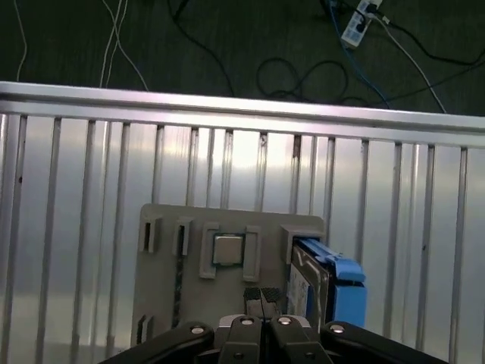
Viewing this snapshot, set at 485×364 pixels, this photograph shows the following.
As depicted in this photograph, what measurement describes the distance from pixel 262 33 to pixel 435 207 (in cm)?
106.7

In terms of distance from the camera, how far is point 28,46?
3.941ft

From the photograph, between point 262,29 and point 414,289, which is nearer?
point 414,289

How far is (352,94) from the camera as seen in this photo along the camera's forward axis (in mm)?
1204

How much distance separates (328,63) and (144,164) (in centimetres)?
107.6

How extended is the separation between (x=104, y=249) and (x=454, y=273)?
0.41m

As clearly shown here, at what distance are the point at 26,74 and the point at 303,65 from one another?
1114mm

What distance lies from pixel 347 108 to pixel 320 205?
4.61 inches

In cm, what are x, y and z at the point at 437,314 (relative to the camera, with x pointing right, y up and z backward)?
(23.0, -15.1, -34.9)

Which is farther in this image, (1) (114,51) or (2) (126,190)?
(1) (114,51)

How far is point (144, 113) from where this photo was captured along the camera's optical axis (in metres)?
0.35

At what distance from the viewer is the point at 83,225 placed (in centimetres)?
34.8

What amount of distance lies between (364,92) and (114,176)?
113.2 centimetres

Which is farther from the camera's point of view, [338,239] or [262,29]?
[262,29]

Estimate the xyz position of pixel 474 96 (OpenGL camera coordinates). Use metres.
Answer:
(0.958, 0.363, -1.217)

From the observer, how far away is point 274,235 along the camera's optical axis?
0.34 meters

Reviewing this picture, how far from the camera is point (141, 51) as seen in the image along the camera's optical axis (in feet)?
3.92

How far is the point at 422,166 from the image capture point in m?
0.35

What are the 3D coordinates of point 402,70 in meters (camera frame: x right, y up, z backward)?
(0.658, 0.468, -1.210)

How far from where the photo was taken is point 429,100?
121.0 centimetres

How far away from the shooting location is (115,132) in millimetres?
348
